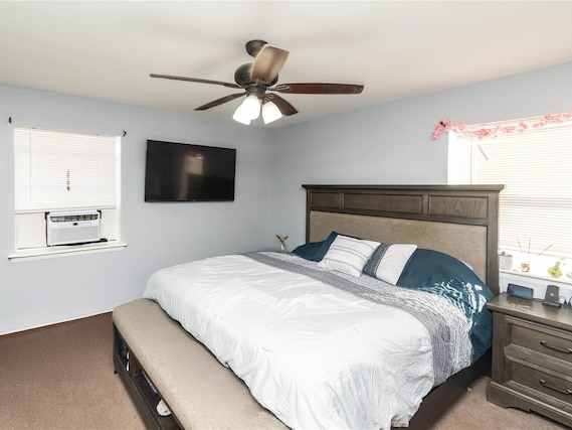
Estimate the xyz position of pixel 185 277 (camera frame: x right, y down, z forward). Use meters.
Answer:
(-0.81, 0.50, 2.61)

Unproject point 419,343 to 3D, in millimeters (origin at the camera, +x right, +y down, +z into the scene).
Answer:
(749, 724, 1884)

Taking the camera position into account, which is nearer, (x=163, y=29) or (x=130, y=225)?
(x=163, y=29)

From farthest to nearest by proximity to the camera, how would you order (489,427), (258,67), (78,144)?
(78,144) → (489,427) → (258,67)

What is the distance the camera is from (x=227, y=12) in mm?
1772

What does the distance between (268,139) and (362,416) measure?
426 centimetres

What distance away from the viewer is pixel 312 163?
4.48 metres

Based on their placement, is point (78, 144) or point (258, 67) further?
point (78, 144)

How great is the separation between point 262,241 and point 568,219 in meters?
3.64

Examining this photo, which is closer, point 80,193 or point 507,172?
point 507,172

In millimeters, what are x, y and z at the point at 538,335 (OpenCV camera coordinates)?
(1675, 803, 2259)

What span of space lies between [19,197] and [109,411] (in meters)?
2.37

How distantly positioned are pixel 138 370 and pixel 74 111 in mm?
2748

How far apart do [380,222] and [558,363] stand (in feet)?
5.91

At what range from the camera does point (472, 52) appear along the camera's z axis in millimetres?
2318

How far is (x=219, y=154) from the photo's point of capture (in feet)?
14.8

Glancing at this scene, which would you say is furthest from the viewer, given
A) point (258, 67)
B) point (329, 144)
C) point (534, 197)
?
point (329, 144)

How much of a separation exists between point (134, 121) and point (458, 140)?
11.5ft

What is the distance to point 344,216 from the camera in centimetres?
394

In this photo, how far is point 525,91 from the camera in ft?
8.82

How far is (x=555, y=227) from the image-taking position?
2.62m

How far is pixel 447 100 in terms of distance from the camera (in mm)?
3124

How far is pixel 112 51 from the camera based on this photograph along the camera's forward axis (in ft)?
7.47
